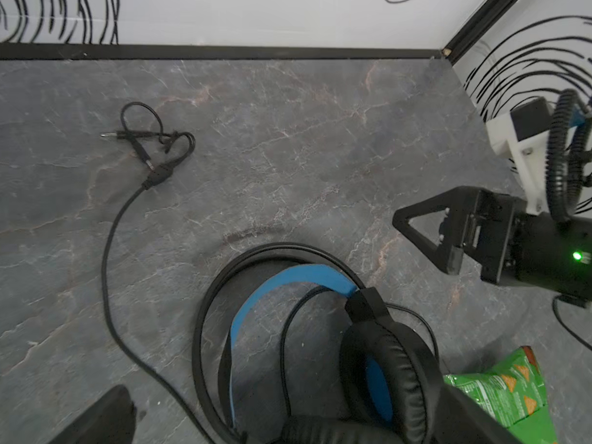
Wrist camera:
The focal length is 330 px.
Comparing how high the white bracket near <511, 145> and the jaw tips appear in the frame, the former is higher.
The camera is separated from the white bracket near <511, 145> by 274 millimetres.
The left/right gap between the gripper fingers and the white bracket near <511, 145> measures 194 millimetres to the right.
